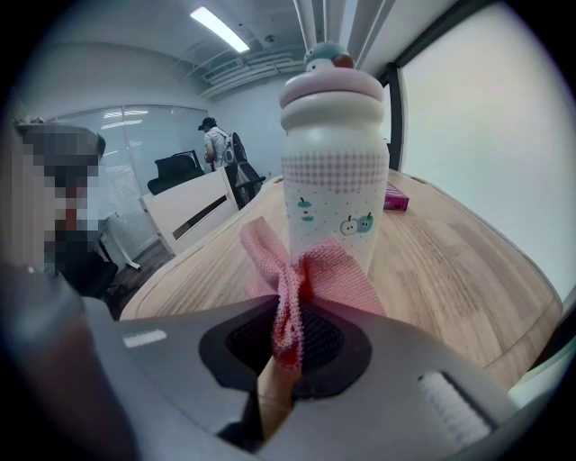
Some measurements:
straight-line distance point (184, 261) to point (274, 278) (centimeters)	18.5
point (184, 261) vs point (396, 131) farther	point (396, 131)
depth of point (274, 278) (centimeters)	10.7
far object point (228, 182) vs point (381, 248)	point (228, 182)
